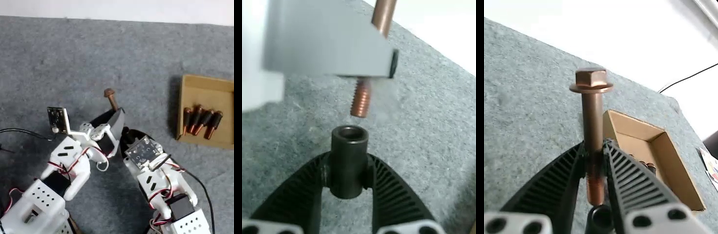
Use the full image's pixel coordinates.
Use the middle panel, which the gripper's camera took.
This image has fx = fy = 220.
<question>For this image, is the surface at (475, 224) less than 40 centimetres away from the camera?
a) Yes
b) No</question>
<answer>a)</answer>
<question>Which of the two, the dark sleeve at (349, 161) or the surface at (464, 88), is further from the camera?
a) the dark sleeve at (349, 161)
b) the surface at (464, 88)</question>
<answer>b)</answer>
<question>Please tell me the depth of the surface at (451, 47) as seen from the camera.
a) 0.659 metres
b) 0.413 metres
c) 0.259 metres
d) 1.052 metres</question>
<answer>b)</answer>
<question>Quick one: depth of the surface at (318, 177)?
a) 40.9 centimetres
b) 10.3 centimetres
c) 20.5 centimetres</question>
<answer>b)</answer>
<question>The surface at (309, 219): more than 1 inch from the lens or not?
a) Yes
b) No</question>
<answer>a)</answer>
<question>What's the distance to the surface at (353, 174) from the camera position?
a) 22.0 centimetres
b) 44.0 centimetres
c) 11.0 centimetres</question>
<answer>c)</answer>
